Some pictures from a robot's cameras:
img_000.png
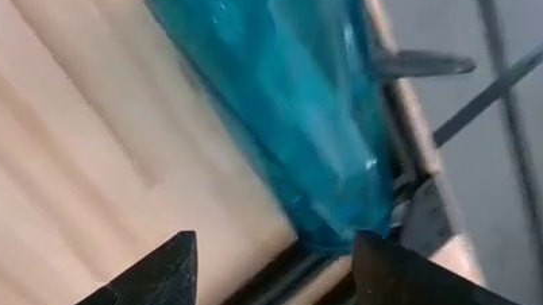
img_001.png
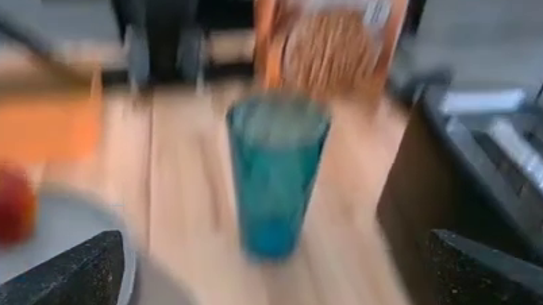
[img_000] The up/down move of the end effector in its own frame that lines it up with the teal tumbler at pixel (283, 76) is 2.6 centimetres up.
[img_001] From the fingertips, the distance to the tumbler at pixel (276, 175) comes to 27.1 centimetres.
